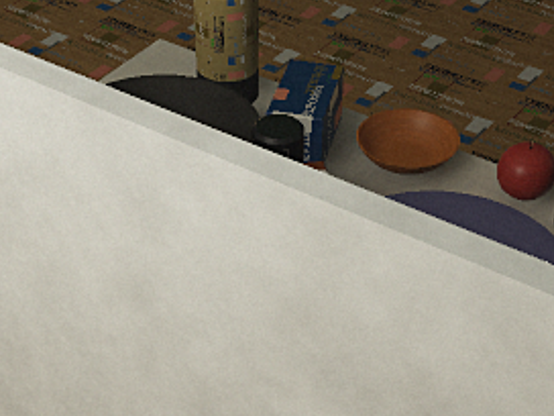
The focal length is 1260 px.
The estimated depth of the box at (312, 102) from the camera is 1.42 metres.
The distance between the lens and the bowl at (408, 139) is 1.49 metres.
Measured from the camera, point (45, 245) is 0.80 metres away.
